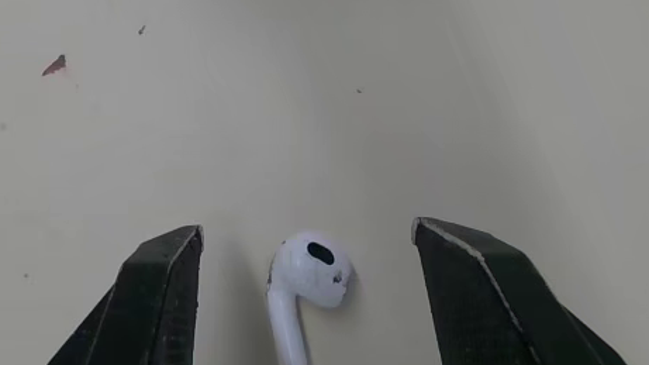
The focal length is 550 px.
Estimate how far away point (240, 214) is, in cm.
11.8
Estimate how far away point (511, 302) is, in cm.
6.7
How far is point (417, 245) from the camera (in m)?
0.10
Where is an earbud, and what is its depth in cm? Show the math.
Position in the image: (309, 275)
Endpoints: (275, 342), (327, 239)
Size in pixels = √((327 - 275)² + (342 - 239)²) = 115 px
Actual size ≈ 2.3 cm
Depth = focal length × actual size / size in pixels = 550 × 2.3 / 115 = 11.0 cm
